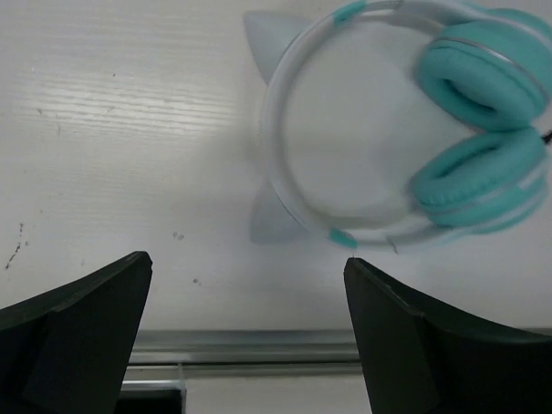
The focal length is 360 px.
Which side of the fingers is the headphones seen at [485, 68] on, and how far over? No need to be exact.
right 14 cm

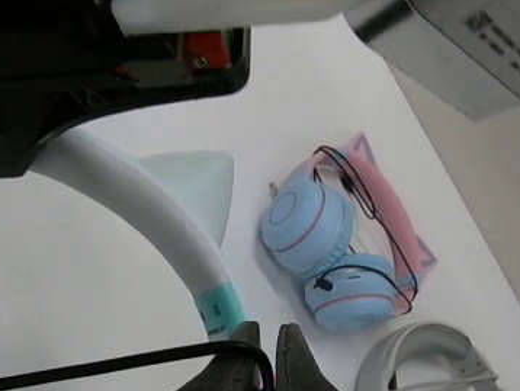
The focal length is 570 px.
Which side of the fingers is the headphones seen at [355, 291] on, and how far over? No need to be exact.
right 6 cm

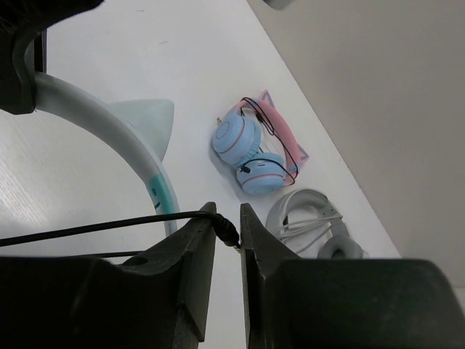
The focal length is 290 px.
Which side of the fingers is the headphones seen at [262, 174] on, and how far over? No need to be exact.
right 4 cm

